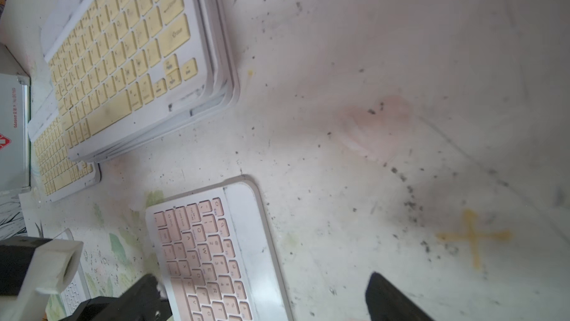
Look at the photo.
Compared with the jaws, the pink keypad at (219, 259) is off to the left.
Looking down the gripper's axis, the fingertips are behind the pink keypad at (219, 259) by 73 mm.
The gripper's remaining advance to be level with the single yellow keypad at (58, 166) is 245 mm.
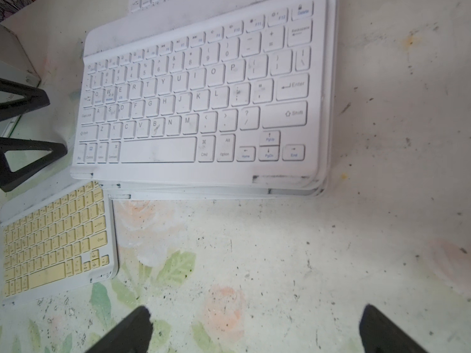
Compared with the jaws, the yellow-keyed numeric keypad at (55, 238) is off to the left.
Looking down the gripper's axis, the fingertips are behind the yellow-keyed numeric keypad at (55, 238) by 172 mm.
